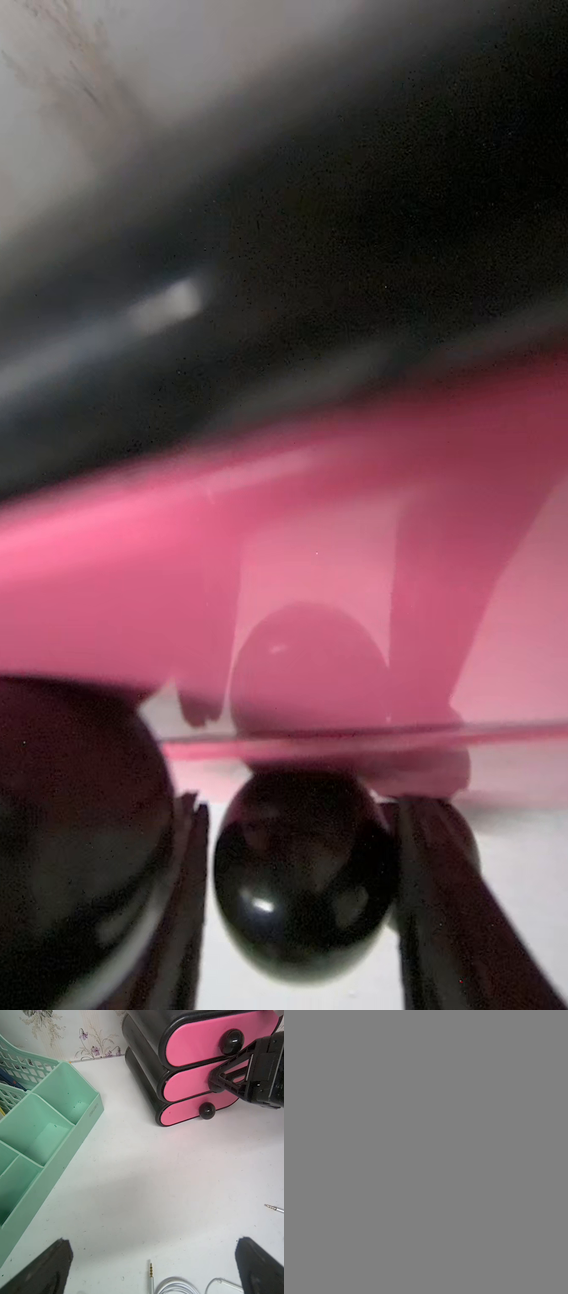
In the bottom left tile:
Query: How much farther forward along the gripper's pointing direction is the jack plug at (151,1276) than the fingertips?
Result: The jack plug at (151,1276) is 67 mm ahead.
